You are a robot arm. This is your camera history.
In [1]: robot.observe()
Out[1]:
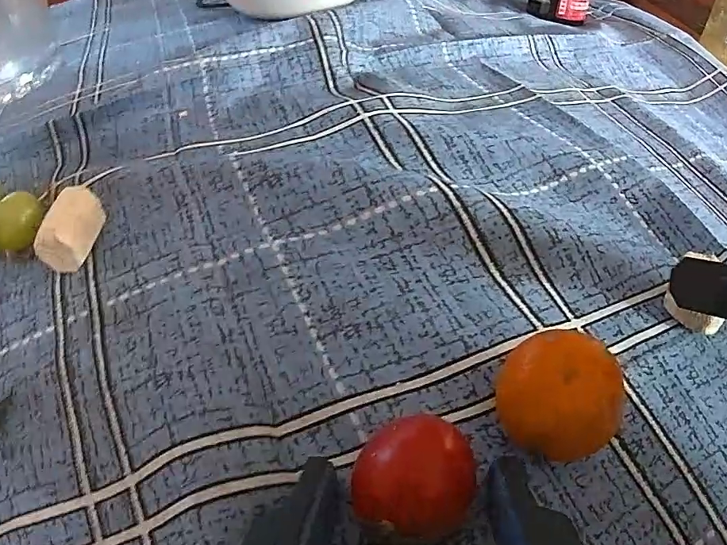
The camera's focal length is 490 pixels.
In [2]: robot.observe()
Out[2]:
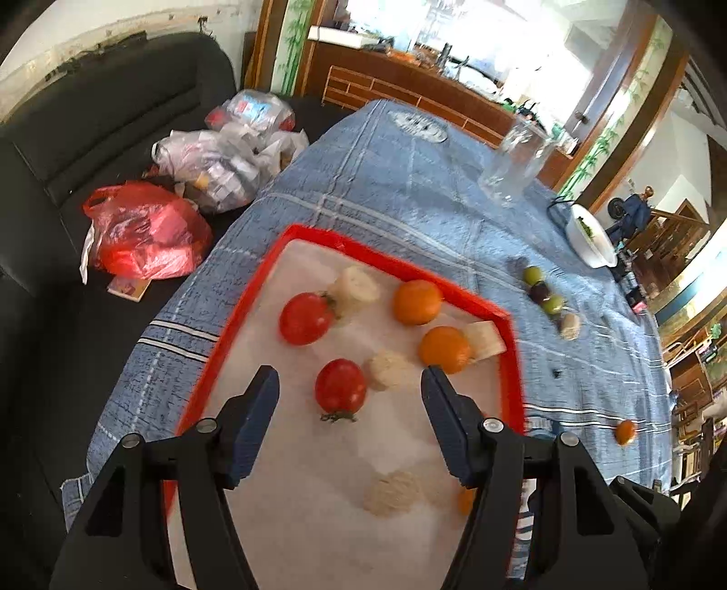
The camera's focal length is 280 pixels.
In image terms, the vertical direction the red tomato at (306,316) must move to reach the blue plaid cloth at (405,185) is up.
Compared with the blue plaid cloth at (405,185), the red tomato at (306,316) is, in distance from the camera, closer.
